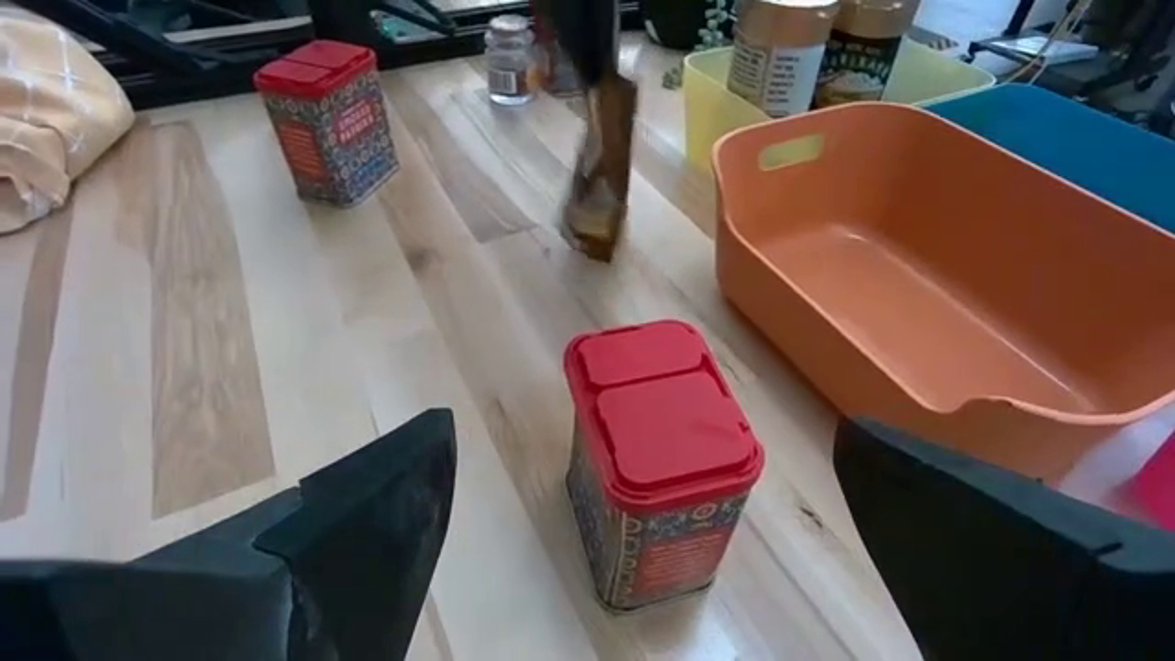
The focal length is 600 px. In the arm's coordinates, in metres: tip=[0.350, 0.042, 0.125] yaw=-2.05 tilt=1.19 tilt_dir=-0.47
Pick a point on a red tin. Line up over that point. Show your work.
Red tin: at (663, 458)
Going straight down, the gripper lands: below the picture
Offset right in the picture ≈ 0.006 m
Offset up in the picture ≈ 0.025 m
Picture right, in the arm's axes = (cos(yaw), sin(yaw)) = (cos(-2.05), sin(-2.05)) = (-0.461, -0.887)
Picture up, in the arm's axes = (-sin(yaw), cos(yaw)) = (0.887, -0.461)
Move = offset right × picture right + offset up × picture up = 0.006 × (-0.461, -0.887) + 0.025 × (0.887, -0.461) = (0.019, -0.017) m
New position = tip + move = (0.350, 0.042) + (0.019, -0.017) = (0.369, 0.025) m
Distance to move = √(0.019² + (-0.017)²) = 0.025 m
Lined up before moving (within 0.02 m)? 0.025 ≥ 0.02, so no
